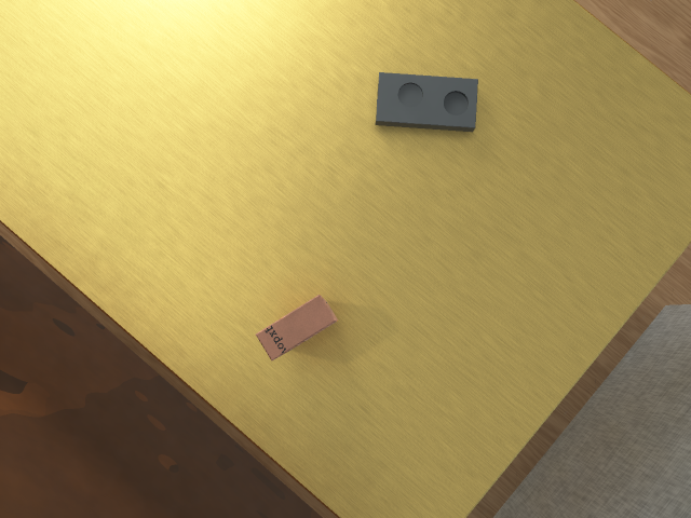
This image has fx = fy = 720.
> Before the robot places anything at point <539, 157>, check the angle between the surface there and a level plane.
About 0 deg.
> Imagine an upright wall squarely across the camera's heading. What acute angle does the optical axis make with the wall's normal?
About 85 deg.
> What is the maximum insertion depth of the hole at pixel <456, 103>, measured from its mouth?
About 0.5cm.
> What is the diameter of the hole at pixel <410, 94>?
About 2.4cm.
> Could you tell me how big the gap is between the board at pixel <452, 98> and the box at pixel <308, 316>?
About 18.0cm.
